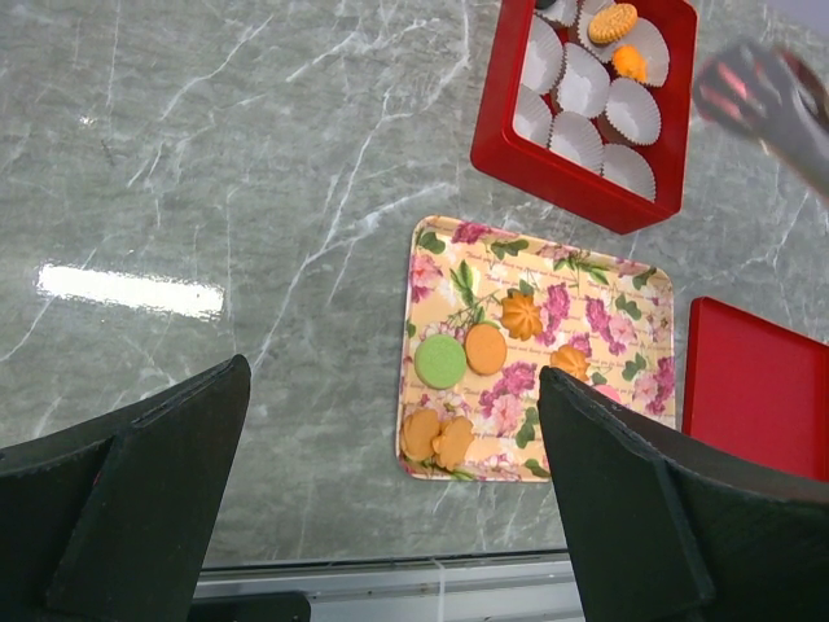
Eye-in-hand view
Which vertical direction in the image is the green cookie from the red box located at (505, 156)? Answer up or down. Answer: down
Given the green cookie, is the floral tray located at (605, 305) left or right of it in the image? Answer: right
Is the floral tray located at (605, 305) down or up from the red box located at (505, 156), going by the image? Answer: down
Quick one: is the red box located at (505, 156) right or left of the gripper in the frame? Answer: right
